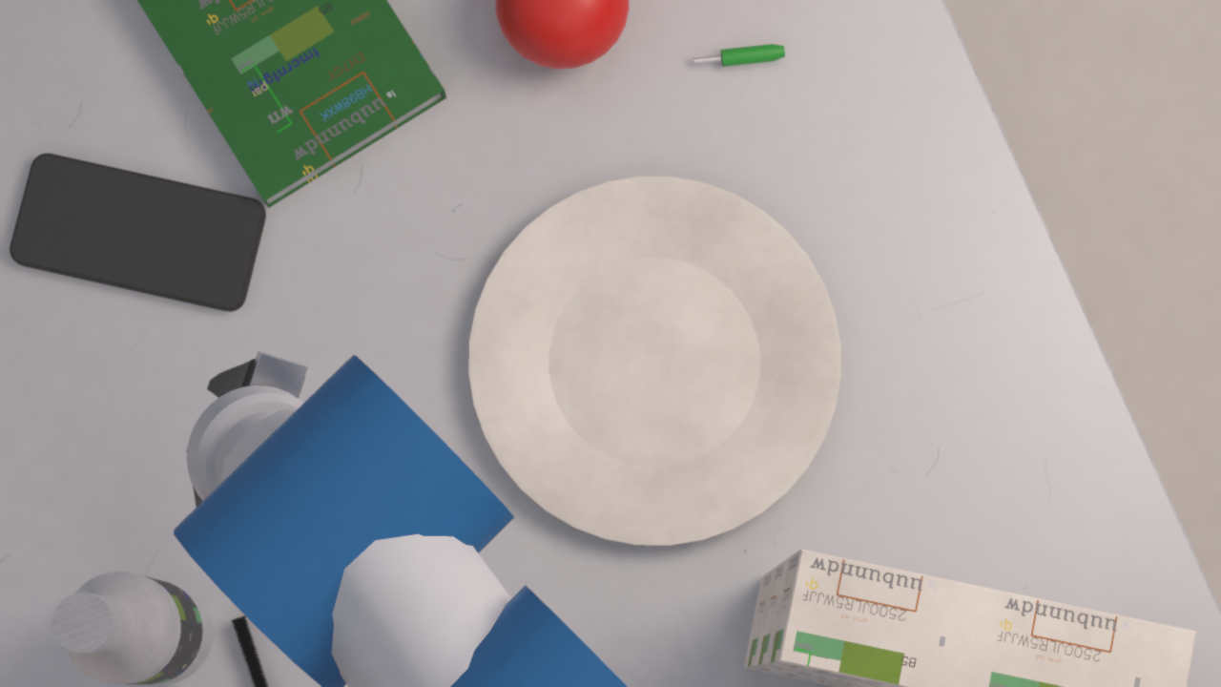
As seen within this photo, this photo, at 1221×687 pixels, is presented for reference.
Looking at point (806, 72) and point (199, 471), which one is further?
point (806, 72)

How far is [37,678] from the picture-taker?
4.792ft

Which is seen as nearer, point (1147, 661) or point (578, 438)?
point (1147, 661)

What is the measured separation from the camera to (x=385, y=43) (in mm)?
1494

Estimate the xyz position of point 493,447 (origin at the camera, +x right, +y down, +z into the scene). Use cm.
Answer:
(-6.9, 6.1, 146.4)

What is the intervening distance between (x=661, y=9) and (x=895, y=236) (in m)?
0.200

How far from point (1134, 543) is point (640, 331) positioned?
32.0 cm

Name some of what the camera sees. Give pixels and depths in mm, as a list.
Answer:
- plate [654, 361]: 1485 mm
- plug [745, 55]: 1505 mm

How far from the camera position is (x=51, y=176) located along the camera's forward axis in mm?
1495

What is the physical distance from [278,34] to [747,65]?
0.285m

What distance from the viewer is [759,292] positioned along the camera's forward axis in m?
1.487

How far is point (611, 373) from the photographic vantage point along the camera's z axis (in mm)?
1484

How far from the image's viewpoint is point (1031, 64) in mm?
2176

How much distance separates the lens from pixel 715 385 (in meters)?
1.483

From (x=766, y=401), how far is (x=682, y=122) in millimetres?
179

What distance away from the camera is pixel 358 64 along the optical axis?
149.2 centimetres

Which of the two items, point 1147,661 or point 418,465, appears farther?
point 1147,661

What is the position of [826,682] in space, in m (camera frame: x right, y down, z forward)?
(0.122, 0.192, 1.404)
